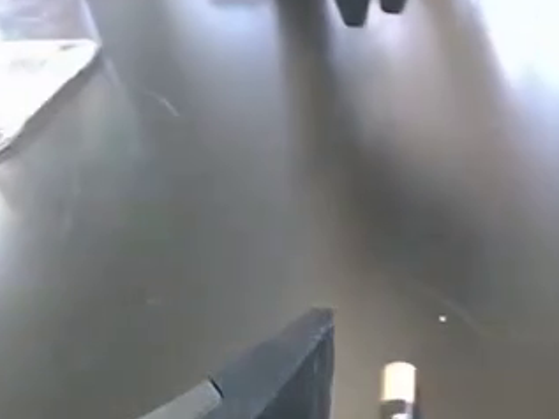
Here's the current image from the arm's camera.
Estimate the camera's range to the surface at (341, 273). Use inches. 8.7 inches
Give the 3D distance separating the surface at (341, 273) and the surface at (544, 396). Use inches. 3.5 inches
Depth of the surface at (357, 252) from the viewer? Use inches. 9.0 inches
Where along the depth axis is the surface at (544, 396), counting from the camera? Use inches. 6.3 inches
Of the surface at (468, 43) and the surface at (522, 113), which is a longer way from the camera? the surface at (468, 43)
